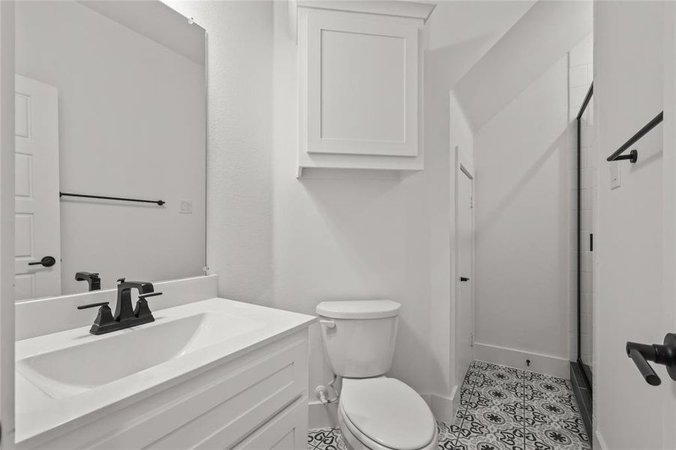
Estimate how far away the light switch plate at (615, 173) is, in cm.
117.5
